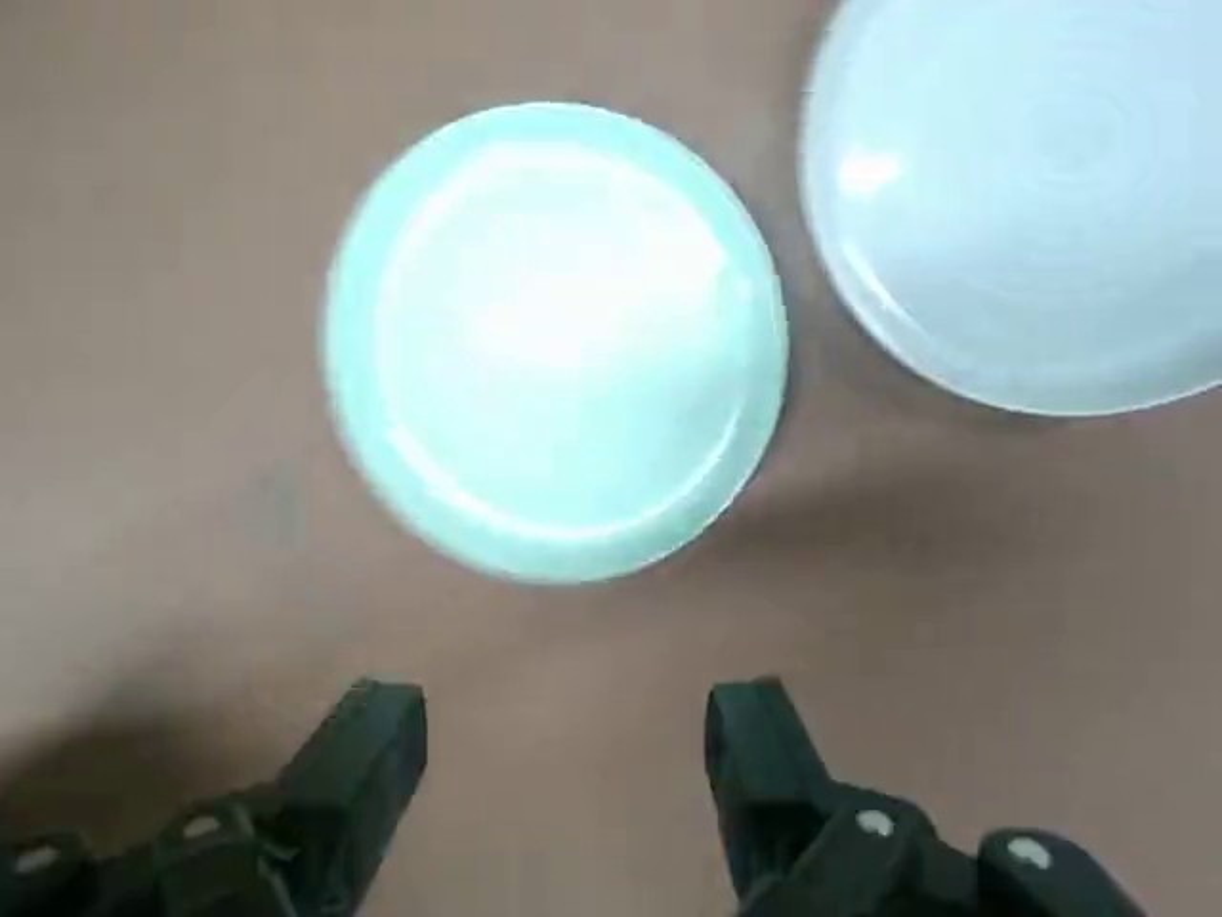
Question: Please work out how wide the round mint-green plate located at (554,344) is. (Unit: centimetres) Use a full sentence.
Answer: The round mint-green plate located at (554,344) is approximately 19.1 cm in width.

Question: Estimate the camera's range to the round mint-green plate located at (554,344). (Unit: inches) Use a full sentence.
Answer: The camera sees the round mint-green plate located at (554,344) at a depth of 11.9 in.

